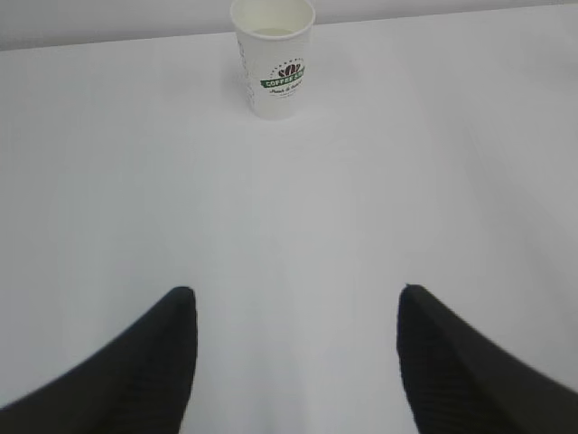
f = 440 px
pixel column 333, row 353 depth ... 30.9 centimeters
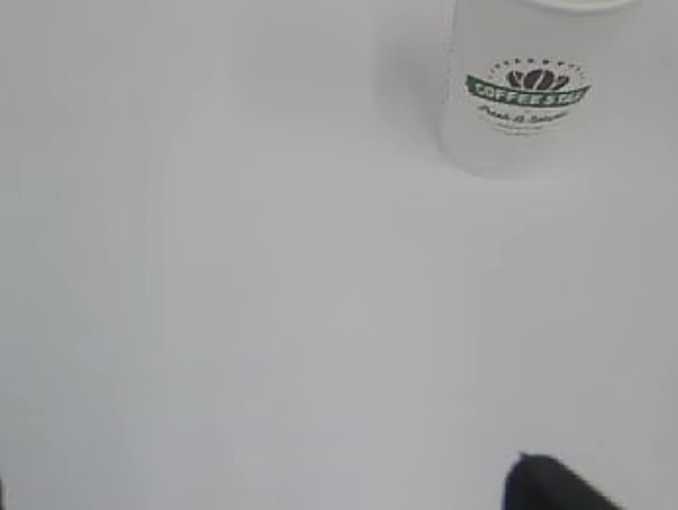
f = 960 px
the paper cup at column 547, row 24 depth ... 36.0 centimeters
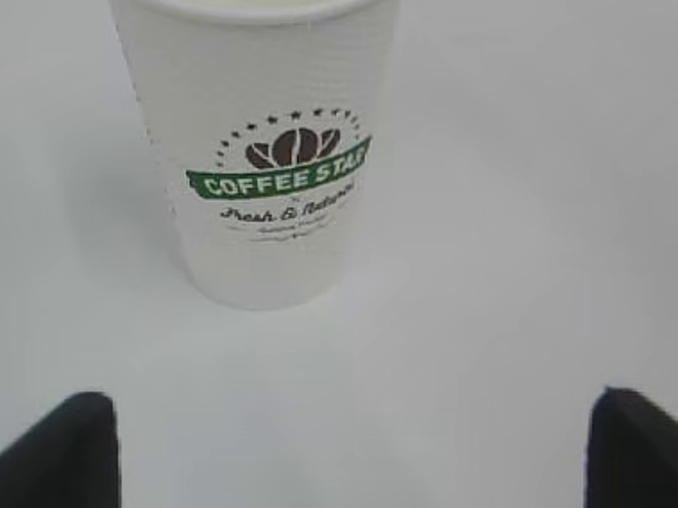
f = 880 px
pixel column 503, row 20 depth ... 43.1 centimeters
